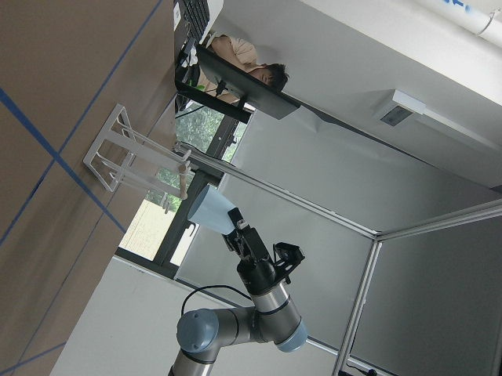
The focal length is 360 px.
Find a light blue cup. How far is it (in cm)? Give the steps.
Position in the image: (209, 209)
Opposite edges: (208, 227), (222, 195)
Apparent size = sqrt((222 - 208)**2 + (227 - 195)**2) = 35 px
Real size ~ 7.1 cm
Depth = focal length * real size / apparent size = 360 * 7.1 / 35 = 73.0 cm
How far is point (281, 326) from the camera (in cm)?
74.6
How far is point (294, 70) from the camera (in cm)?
273.7
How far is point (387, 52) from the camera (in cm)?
224.4
